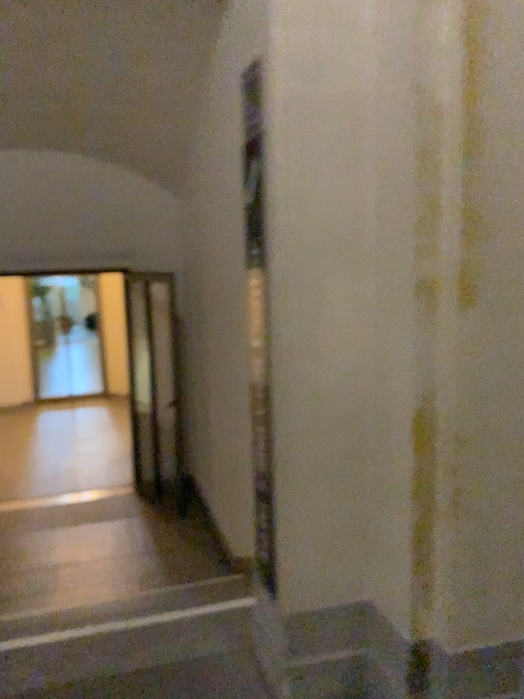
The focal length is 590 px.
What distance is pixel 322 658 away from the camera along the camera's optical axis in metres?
1.99

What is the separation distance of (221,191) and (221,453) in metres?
1.84

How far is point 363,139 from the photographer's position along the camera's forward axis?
1.75 metres

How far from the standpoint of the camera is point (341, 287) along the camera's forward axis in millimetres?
1825

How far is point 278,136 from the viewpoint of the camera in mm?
1690

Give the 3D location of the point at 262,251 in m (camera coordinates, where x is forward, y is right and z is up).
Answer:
(1.79, 0.00, 0.29)

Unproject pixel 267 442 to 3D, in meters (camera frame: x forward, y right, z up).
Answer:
(1.84, 0.01, -0.29)

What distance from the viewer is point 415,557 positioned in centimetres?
174

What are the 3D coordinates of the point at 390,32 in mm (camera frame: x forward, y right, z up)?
(1598, 343, 848)

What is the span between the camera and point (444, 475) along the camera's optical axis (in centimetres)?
164

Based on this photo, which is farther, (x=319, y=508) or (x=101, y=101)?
(x=101, y=101)

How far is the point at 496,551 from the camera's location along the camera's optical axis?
171 cm

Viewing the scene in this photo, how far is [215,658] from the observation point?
7.37 feet

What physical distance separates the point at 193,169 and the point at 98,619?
316 cm

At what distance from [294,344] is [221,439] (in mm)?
2525

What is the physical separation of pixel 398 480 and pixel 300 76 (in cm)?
120

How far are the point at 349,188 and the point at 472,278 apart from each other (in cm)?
47

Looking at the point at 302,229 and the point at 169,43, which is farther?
the point at 169,43

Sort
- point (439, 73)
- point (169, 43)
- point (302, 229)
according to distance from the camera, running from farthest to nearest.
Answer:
1. point (169, 43)
2. point (302, 229)
3. point (439, 73)

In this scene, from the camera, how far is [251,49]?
72.0 inches

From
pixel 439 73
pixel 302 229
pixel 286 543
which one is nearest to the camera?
pixel 439 73

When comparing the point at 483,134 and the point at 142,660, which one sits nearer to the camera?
the point at 483,134

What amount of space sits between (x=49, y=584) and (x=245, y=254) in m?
3.33
